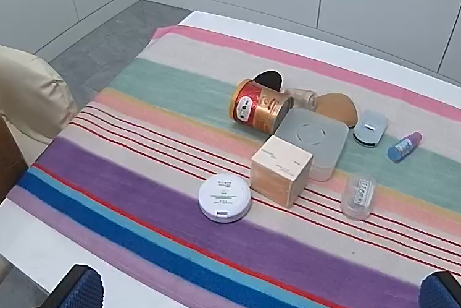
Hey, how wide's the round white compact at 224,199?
5.7 cm
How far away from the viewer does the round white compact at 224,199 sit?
39.6 cm, roughly.
